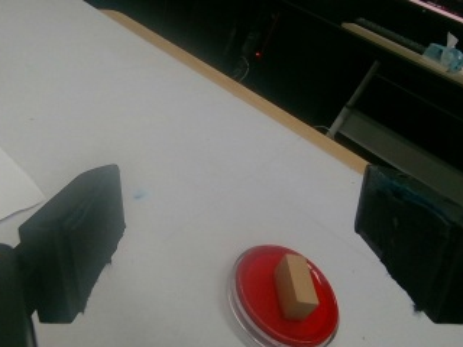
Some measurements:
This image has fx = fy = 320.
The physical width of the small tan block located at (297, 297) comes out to 24 millimetres.
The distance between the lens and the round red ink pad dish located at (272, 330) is 190 millimetres.
